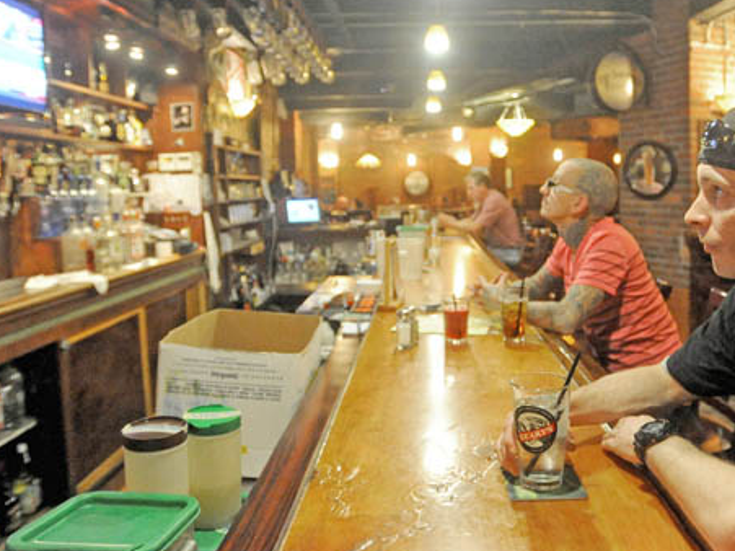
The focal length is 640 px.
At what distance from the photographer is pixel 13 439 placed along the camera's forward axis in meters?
3.23

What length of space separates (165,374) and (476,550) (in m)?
0.92

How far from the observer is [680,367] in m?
1.35

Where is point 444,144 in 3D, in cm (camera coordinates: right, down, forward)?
(226, -382, 1841)

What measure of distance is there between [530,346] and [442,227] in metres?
6.07

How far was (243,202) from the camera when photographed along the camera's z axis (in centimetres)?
801

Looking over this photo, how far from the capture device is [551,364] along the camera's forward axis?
67.3 inches

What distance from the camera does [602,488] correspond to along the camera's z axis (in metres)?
1.04

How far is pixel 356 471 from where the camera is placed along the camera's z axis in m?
1.14

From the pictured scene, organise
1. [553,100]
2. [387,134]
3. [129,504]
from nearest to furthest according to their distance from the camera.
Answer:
[129,504] → [553,100] → [387,134]

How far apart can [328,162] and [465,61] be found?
28.5 feet

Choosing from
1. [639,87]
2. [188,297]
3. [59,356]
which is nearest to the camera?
[59,356]

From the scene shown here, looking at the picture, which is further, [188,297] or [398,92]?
[398,92]

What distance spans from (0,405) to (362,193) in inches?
643

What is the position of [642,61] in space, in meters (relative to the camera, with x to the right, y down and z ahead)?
(2.91, -2.27, 6.44)

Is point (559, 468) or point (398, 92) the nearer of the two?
point (559, 468)

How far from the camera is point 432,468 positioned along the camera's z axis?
3.70 feet

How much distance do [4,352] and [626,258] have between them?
2666 millimetres

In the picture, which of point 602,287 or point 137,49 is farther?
point 137,49

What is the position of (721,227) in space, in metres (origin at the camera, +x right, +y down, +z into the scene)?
(0.60, -0.08, 1.03)

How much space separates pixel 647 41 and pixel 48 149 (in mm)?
5615

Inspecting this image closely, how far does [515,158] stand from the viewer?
1669cm

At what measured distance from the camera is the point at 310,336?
5.73ft
